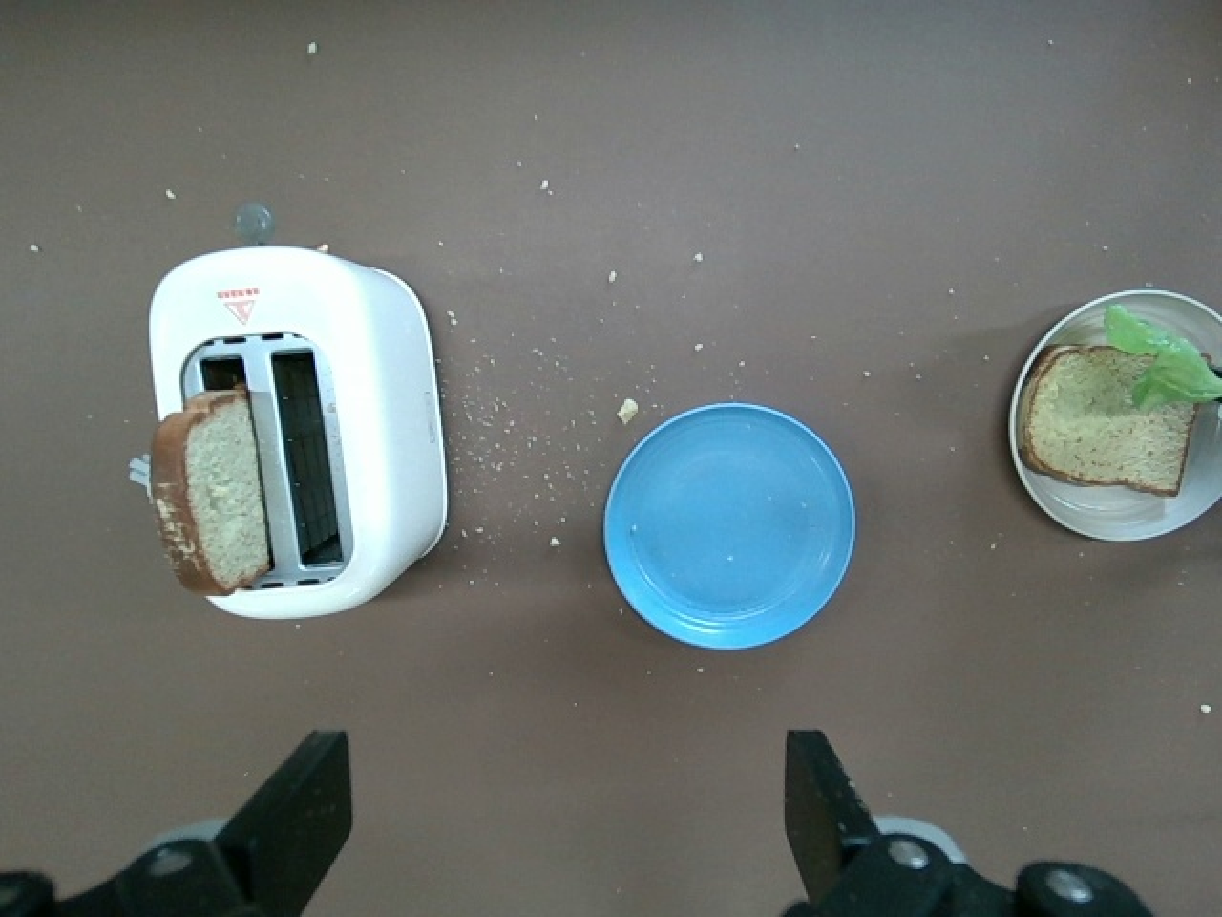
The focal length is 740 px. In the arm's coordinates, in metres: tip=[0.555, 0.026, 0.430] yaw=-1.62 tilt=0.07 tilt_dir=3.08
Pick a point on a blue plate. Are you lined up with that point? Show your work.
Blue plate: pixel (732, 524)
Going straight down, the gripper lands at: (605, 456)
Error right in the picture ≈ 0.101 m
Error up in the picture ≈ -0.057 m
Picture right, in the arm's axes = (cos(yaw), sin(yaw)) = (cos(-1.62), sin(-1.62)) = (-0.049, -0.999)
Picture up, in the arm's axes = (-sin(yaw), cos(yaw)) = (0.999, -0.049)
Move = error right * picture right + error up * picture up = 0.101 * (-0.049, -0.999) + (-0.057) * (0.999, -0.049) = (-0.062, -0.098) m
Target = tip + move = (0.555, 0.026) + (-0.062, -0.098) = (0.493, -0.072) m
Length of the move = sqrt((-0.062)^2 + (-0.098)^2) = 0.116 m
Lined up (within 0.02 m)? 0.116 >= 0.02, so no
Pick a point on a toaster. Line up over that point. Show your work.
Toaster: pixel (319, 333)
Going straight down, the gripper lands at: (605, 456)
Error right in the picture ≈ -0.158 m
Error up in the picture ≈ 0.099 m
Picture right, in the arm's axes = (cos(yaw), sin(yaw)) = (cos(-1.62), sin(-1.62)) = (-0.049, -0.999)
Picture up, in the arm's axes = (-sin(yaw), cos(yaw)) = (0.999, -0.049)
Move = error right * picture right + error up * picture up = -0.158 * (-0.049, -0.999) + 0.099 * (0.999, -0.049) = (0.107, 0.153) m
Target = tip + move = (0.555, 0.026) + (0.107, 0.153) = (0.662, 0.179) m
Length of the move = sqrt(0.107^2 + 0.153^2) = 0.187 m
Lined up already (within 0.02 m)? 0.187 >= 0.02, so no
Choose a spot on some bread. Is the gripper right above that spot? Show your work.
Bread: pixel (205, 486)
Going straight down, the gripper lands at: (605, 456)
Error right in the picture ≈ -0.203 m
Error up in the picture ≈ 0.022 m (as if seen from straight overhead; perspective puts the point's pixel below the landing spot)
Picture right, in the arm's axes = (cos(yaw), sin(yaw)) = (cos(-1.62), sin(-1.62)) = (-0.049, -0.999)
Picture up, in the arm's axes = (-sin(yaw), cos(yaw)) = (0.999, -0.049)
Move = error right * picture right + error up * picture up = -0.203 * (-0.049, -0.999) + 0.022 * (0.999, -0.049) = (0.032, 0.202) m
Target = tip + move = (0.555, 0.026) + (0.032, 0.202) = (0.587, 0.228) m
Length of the move = sqrt(0.032^2 + 0.202^2) = 0.205 m
Lined up (within 0.02 m)? 0.205 >= 0.02, so no
